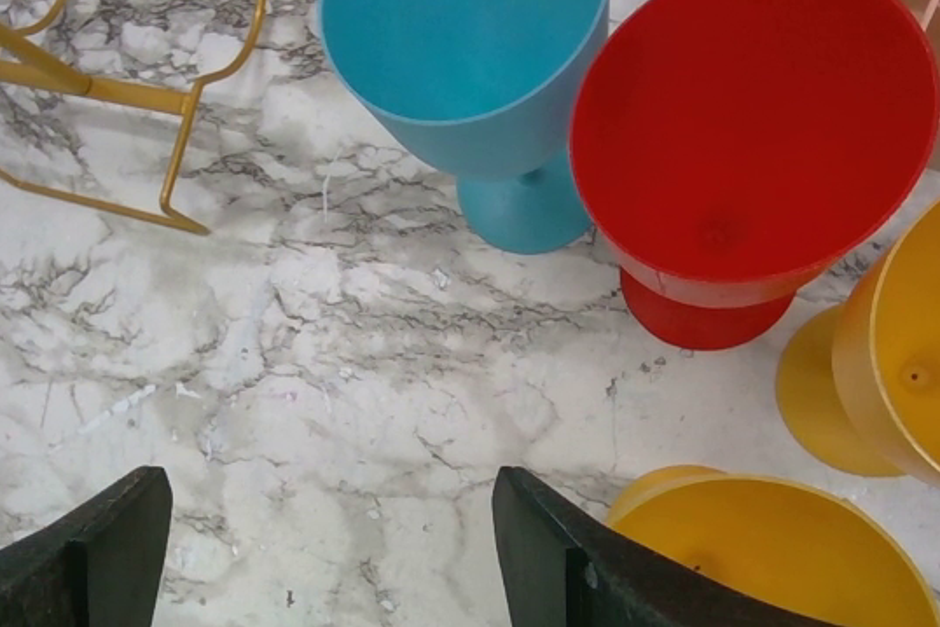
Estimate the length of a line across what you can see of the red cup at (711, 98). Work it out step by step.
Physical span ≈ 8.1 cm
Opposite edges: (635, 15), (850, 249)
Span in the image = √((850 - 635)² + (249 - 15)²) = 318 px
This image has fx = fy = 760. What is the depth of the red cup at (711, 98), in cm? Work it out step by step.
Distance from the camera = focal length × physical span / span in the image = 760 × 8.1 / 318 = 19.4 cm
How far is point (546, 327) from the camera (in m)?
0.36
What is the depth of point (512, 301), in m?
0.37
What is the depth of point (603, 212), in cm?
21.1
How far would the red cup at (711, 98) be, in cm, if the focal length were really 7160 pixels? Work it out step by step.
Distance from the camera = focal length × physical span / span in the image = 7160 × 8.1 / 318 = 182.4 cm
